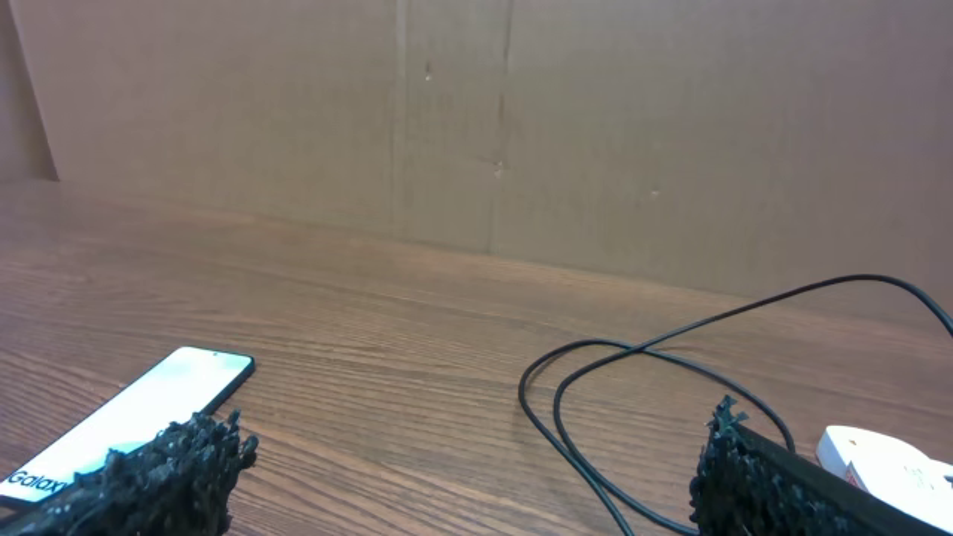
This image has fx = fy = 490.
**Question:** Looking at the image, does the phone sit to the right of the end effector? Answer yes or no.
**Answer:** No.

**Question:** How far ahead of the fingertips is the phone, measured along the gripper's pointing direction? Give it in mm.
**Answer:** 228 mm.

